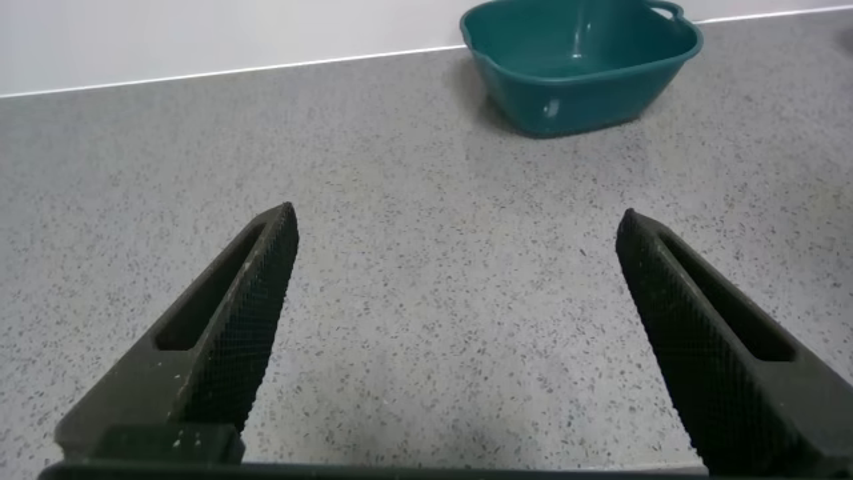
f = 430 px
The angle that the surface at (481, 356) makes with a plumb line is 90 deg.
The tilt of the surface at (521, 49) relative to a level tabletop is 69 deg.
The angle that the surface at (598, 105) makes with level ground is 73 deg.
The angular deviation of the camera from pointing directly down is 44 deg.
